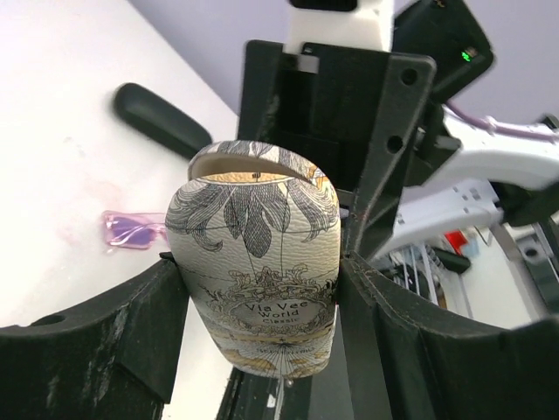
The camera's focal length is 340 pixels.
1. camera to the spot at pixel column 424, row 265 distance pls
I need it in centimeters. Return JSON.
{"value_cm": 82.6}
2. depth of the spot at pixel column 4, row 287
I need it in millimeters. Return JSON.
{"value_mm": 294}
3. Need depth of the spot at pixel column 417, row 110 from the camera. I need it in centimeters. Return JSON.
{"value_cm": 16.5}
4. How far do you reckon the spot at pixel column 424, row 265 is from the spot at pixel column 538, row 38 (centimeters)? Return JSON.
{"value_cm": 49.9}
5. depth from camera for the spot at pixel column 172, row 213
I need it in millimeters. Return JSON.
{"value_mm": 116}
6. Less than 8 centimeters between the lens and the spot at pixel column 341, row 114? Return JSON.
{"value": false}
